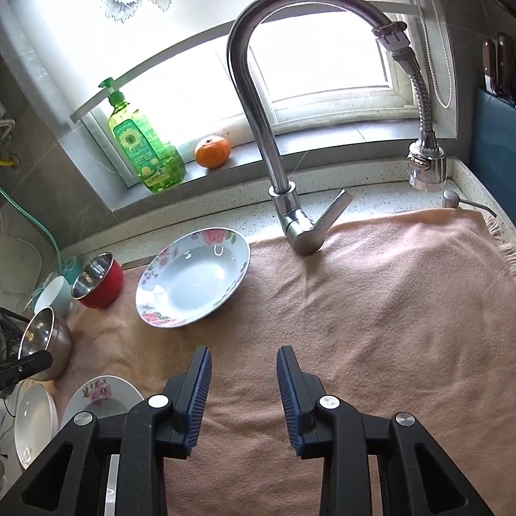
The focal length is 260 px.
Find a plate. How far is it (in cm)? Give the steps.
Location: (194, 275)
Endpoints: (138, 313), (246, 241)
Size in the image = √((246 - 138)² + (313 - 241)²) = 130 px
True size ≈ 17.7 cm
Depth = focal length · true size / size in the image = 260 · 17.7 / 130 = 35.4 cm
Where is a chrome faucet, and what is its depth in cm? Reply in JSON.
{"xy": [426, 161], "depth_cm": 19.6}
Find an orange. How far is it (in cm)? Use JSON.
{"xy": [213, 150], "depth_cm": 43.4}
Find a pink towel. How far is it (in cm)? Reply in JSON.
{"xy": [408, 310], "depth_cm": 22.9}
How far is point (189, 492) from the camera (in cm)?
19.7
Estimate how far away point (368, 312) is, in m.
0.245
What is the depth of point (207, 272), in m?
0.375
